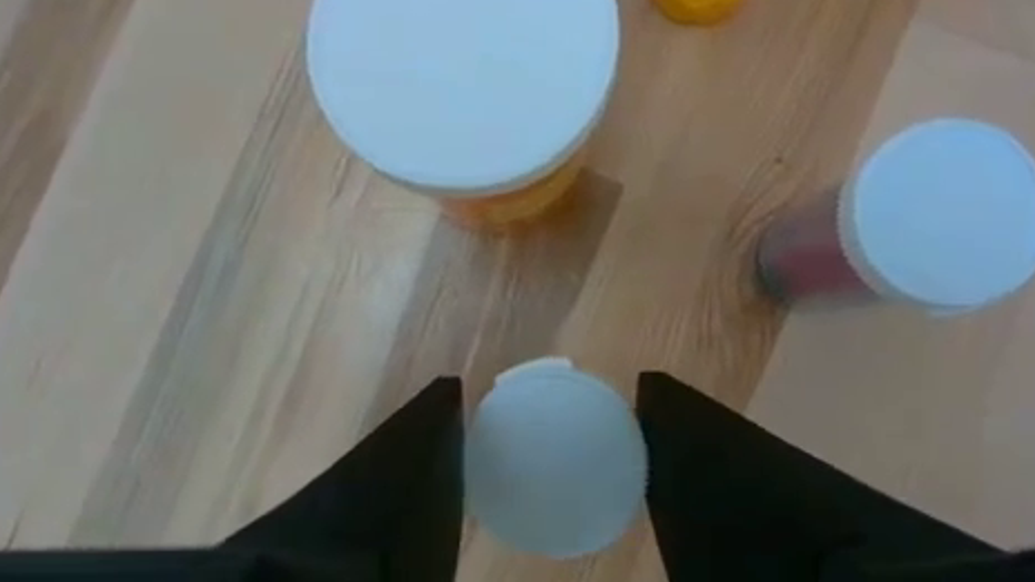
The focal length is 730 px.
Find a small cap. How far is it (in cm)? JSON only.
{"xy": [949, 197], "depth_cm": 9.9}
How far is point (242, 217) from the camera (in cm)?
17.5
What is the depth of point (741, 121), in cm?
16.4
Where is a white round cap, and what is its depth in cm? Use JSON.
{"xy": [462, 27], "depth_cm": 10.3}
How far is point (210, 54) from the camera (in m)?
0.179
